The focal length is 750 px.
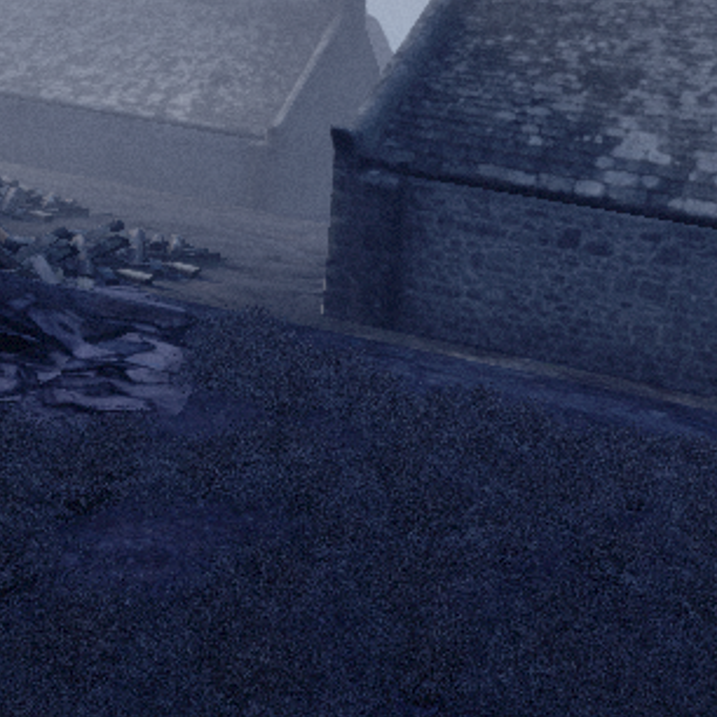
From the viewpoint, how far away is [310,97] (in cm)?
3459

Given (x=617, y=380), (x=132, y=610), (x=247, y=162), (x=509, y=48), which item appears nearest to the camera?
(x=132, y=610)

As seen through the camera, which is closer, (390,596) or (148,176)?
(390,596)

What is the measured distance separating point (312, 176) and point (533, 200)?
78.9 feet

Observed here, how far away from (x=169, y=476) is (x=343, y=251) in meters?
8.25

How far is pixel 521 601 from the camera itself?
4.86 meters

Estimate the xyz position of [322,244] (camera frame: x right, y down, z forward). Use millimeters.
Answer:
(-951, -3459, 25347)

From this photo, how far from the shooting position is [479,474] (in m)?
7.17

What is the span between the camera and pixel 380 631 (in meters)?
4.45

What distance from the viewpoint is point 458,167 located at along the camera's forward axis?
13370mm

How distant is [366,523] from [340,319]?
29.3 ft

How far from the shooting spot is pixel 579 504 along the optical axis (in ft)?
21.3

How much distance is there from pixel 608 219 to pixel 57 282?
877 cm

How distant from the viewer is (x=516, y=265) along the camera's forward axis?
1328 centimetres

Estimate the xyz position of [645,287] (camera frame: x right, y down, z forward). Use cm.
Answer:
(488, -120, 1234)

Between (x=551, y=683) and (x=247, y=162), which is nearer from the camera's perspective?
(x=551, y=683)

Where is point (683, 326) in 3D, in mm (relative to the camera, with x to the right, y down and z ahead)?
(5515, -543, 12154)

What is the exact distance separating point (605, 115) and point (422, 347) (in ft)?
17.2

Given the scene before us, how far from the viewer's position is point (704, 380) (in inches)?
478

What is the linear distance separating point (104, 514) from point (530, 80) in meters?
11.6

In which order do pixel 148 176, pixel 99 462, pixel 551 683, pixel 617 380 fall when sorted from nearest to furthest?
pixel 551 683 → pixel 99 462 → pixel 617 380 → pixel 148 176

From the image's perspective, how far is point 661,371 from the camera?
1243 centimetres

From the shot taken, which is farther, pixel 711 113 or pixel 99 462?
pixel 711 113
